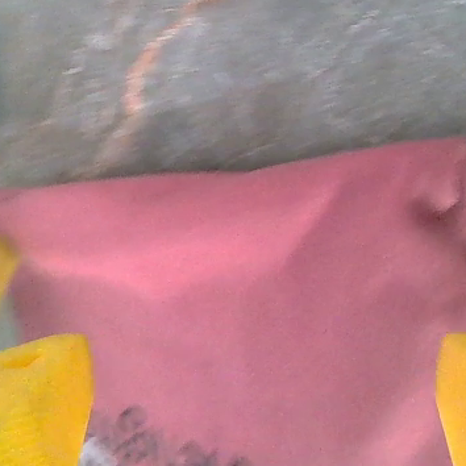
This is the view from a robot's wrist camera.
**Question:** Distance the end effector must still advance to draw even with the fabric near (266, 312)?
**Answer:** 50 millimeters

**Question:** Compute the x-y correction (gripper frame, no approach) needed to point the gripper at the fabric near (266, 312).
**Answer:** 1 millimeter right, 34 millimeters down

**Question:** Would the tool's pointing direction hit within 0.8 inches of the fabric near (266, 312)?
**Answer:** no

